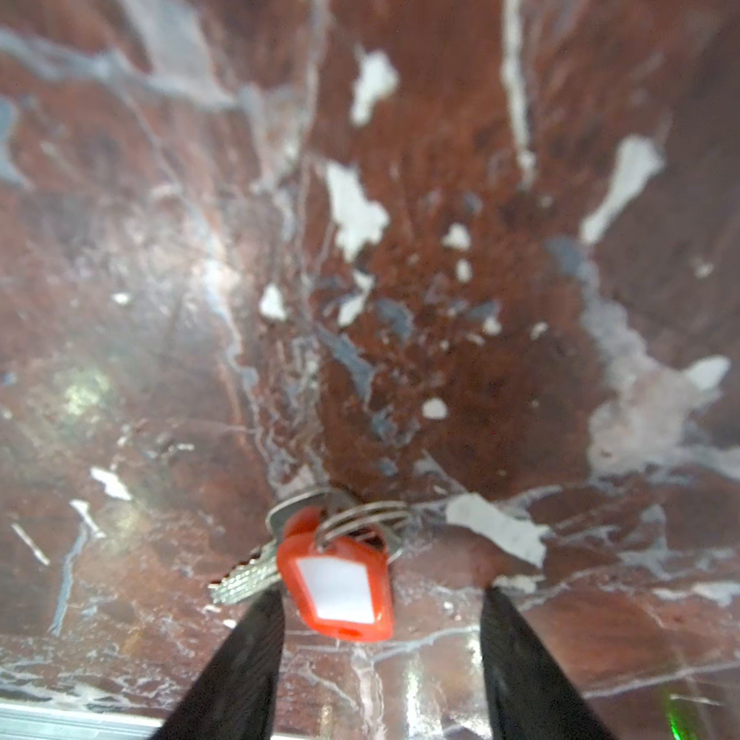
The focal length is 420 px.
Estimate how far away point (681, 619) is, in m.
0.096
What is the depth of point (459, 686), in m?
0.129
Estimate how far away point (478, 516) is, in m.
0.078
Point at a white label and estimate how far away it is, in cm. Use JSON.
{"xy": [336, 579], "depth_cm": 8.2}
